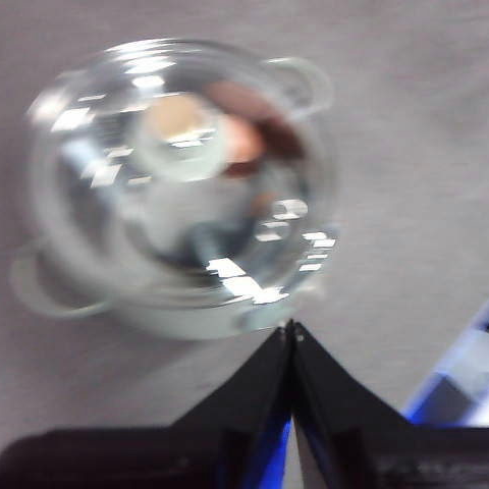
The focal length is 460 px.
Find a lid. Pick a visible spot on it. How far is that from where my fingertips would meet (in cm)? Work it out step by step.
Where the fingertips would meet: at (290, 338), depth ≈ 13.3 cm
Lid: at (176, 173), depth ≈ 32.9 cm
Ahead = object depth - fingertip depth = 32.9 - 13.3 = 19.6 cm
Right of the fingertips ≈ -8.1 cm
Down from the fingertips ≈ -7.8 cm
Straight-line distance = √(ahead² + right² + down²) = √(19.6² + (-8.1)² + (-7.8)²) = 22.6 cm
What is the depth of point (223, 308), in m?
0.338
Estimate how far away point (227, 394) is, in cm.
8.9
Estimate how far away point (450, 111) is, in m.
0.588
